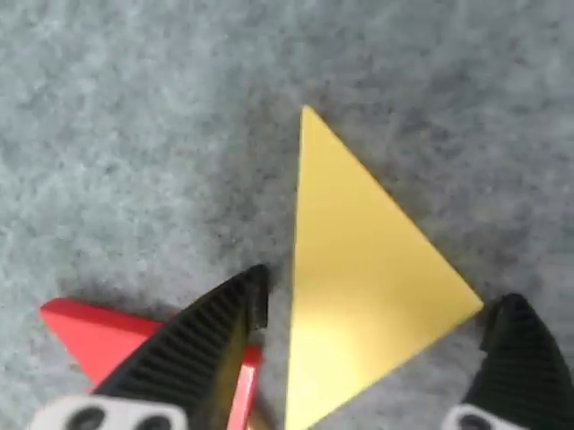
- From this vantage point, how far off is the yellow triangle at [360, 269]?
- The yellow triangle at [360, 269] sits about 4.2 in away.
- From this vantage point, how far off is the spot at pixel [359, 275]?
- The spot at pixel [359, 275] sits about 4.2 in away.
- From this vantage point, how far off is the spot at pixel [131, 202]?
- The spot at pixel [131, 202] sits about 4.5 in away.
